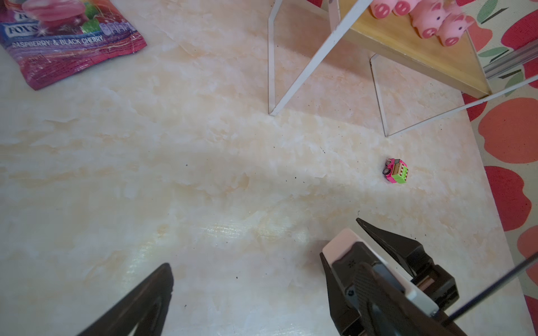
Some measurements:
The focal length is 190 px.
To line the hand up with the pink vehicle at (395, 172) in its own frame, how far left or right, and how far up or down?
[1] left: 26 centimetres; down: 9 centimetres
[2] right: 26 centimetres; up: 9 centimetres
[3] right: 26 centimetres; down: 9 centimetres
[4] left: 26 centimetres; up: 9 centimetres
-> 3
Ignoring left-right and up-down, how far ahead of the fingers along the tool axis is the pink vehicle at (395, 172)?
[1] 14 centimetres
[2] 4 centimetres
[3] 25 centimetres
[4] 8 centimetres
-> 3
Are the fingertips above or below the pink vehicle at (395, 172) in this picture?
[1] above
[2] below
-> 2
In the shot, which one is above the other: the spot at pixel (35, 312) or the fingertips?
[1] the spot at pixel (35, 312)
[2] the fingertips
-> 2
